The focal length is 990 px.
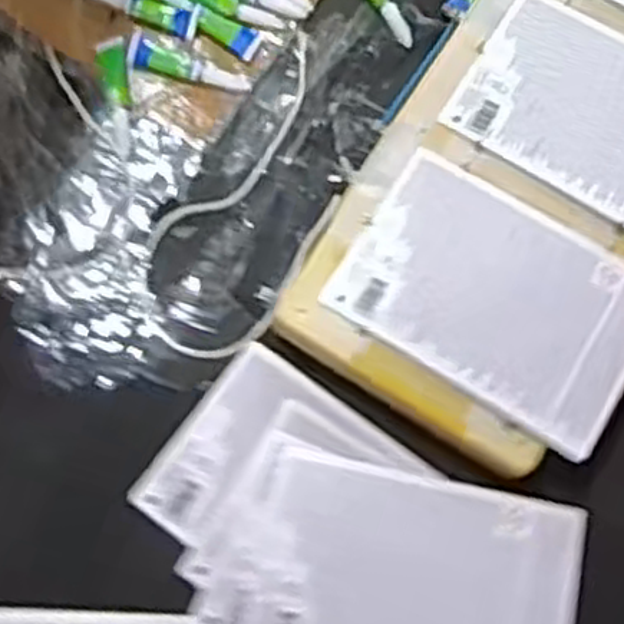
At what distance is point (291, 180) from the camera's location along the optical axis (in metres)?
0.621

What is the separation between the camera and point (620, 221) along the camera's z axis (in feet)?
1.917

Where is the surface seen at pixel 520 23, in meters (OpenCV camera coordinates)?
(0.132, -0.183, 0.615)

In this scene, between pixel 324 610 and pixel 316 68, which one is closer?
pixel 324 610

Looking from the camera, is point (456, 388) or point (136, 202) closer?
point (456, 388)

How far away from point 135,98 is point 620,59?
1.013 ft

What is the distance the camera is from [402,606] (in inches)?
21.69

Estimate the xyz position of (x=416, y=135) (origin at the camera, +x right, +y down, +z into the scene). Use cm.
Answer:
(6.3, -10.7, 59.2)

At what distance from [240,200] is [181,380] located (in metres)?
0.119

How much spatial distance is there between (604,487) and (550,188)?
175 mm

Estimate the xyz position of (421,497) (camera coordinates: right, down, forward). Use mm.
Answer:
(61, 102, 565)

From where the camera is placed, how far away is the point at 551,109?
600 millimetres

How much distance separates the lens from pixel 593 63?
0.609 m

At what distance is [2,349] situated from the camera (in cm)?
58.7

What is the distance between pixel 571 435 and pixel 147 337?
0.249 meters

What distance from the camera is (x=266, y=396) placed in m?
0.591

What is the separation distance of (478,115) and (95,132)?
24.1 cm

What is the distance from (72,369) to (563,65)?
352 mm

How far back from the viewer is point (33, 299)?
0.593 metres

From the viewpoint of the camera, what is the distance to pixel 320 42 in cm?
64.6
